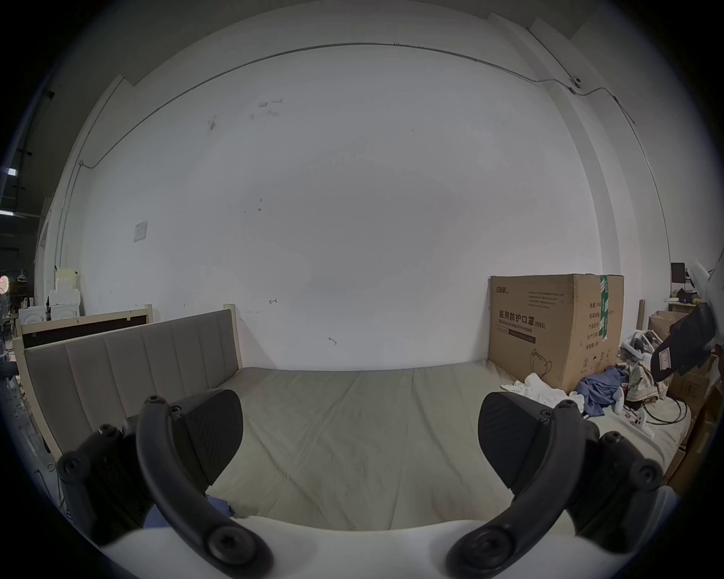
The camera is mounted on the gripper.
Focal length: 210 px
range to pixel (x=491, y=429) (centimeters) = 6.9
point-to-point distance pixel (x=203, y=242)–pixel (x=233, y=190) (centimeters) = 39.5
depth reading for pixel (x=233, y=190) (centimeters) = 112.3
sensor-to-pixel (x=496, y=254) distance (centimeters) = 112.5
measured distance pixel (x=491, y=429) to pixel (x=460, y=329) (centimeters) = 120.1
